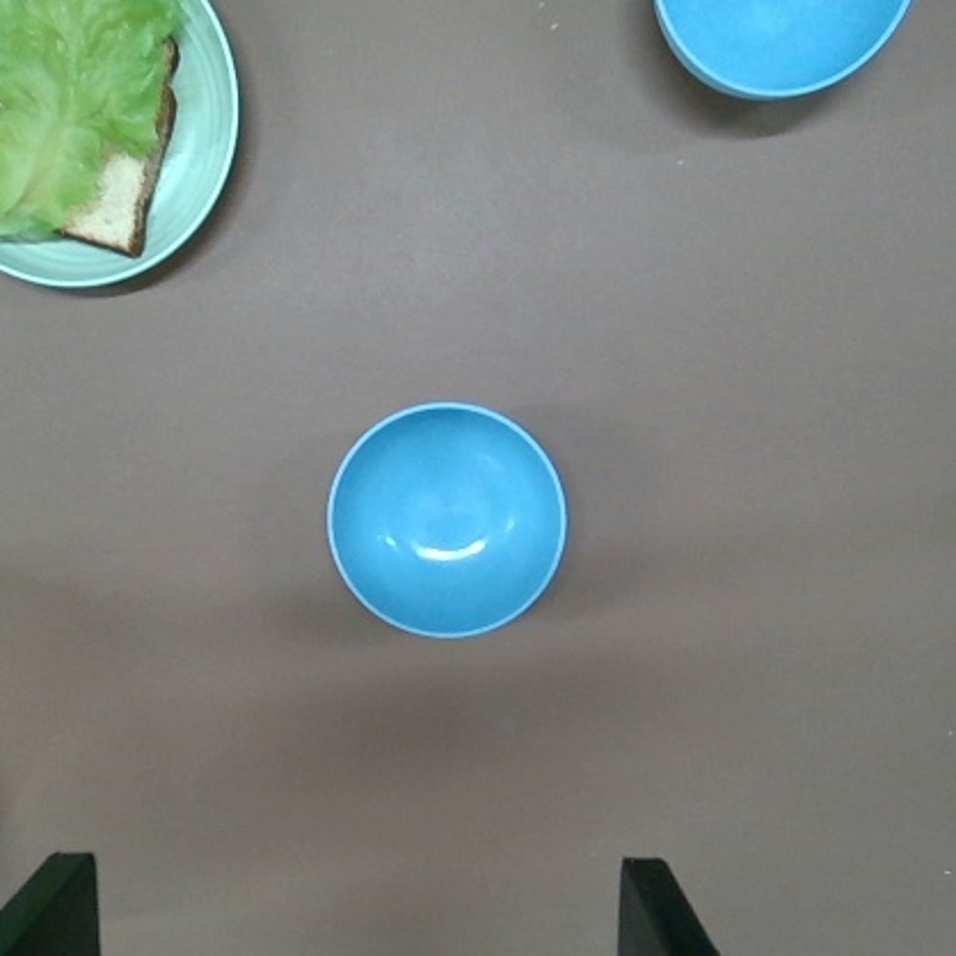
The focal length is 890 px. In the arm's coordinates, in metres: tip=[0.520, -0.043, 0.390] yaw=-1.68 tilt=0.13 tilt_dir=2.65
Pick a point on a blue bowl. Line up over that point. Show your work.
Blue bowl: at (444, 515)
Going straight down, the gripper lands at: (433, 513)
Gap right in the image: about 0.007 m
Gap up in the image: about -0.001 m
Image right, in the arm's axes = (cos(yaw), sin(yaw)) = (cos(-1.68), sin(-1.68)) = (-0.109, -0.994)
Image up, in the arm's axes = (-sin(yaw), cos(yaw)) = (0.994, -0.109)
Move = gap right * image right + gap up * image up = 0.007 * (-0.109, -0.994) + (-0.001) * (0.994, -0.109) = (-0.002, -0.007) m
New position = tip + move = (0.520, -0.043) + (-0.002, -0.007) = (0.518, -0.050) m
Length of the move = sqrt((-0.002)^2 + (-0.007)^2) = 0.007 m
Already lined up (within 0.02 m)? 0.007 < 0.02, so yes
